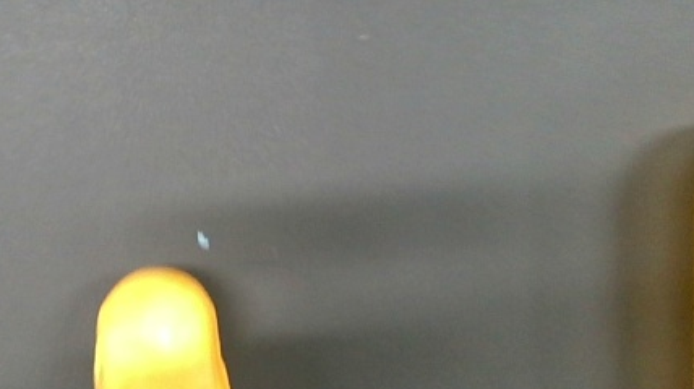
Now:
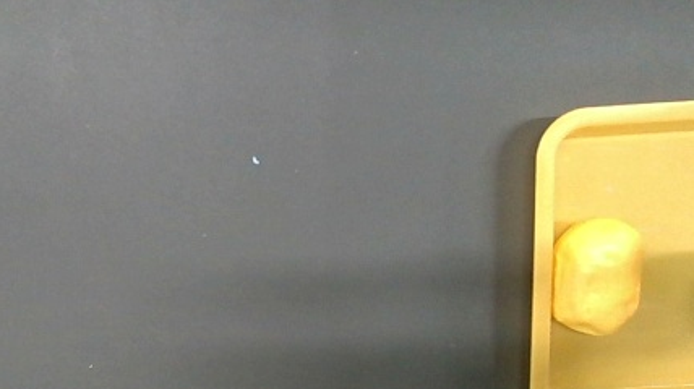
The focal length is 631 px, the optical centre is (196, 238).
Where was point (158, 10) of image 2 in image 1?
out of view
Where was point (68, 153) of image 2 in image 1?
out of view
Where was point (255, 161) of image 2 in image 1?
[199, 241]
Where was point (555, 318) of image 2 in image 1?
out of view
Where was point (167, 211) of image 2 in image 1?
[56, 337]
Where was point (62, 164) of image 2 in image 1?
out of view
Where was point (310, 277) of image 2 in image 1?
out of view
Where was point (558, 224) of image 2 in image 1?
out of view
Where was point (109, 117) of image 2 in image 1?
out of view
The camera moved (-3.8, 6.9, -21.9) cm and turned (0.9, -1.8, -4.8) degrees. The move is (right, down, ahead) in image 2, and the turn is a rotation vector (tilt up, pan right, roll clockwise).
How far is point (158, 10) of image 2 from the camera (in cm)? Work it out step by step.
Same point in image 1: out of view, so can't triangulate
Estimated depth ≈ 49.4 cm
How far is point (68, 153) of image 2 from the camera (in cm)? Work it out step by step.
Same point in image 1: out of view, so can't triangulate
Estimated depth ≈ 51.6 cm
